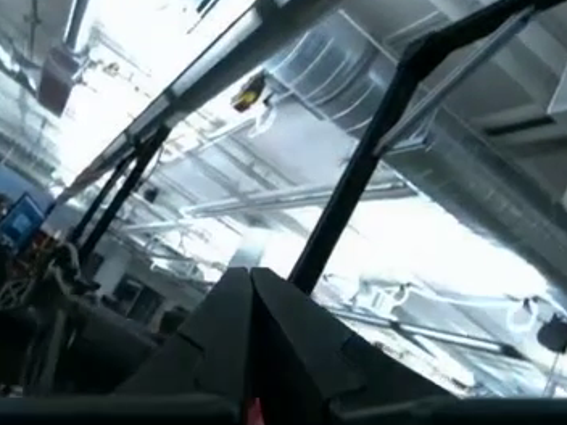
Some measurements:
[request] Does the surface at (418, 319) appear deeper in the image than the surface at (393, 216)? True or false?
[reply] True
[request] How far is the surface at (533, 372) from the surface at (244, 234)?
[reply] 2.82m
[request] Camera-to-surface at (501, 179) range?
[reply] 3.09m
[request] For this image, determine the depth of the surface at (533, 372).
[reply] 4.69m
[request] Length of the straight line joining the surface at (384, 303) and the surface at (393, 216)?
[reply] 1.40m
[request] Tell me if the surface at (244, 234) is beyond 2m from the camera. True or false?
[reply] True
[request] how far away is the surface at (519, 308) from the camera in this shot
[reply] 4.35m
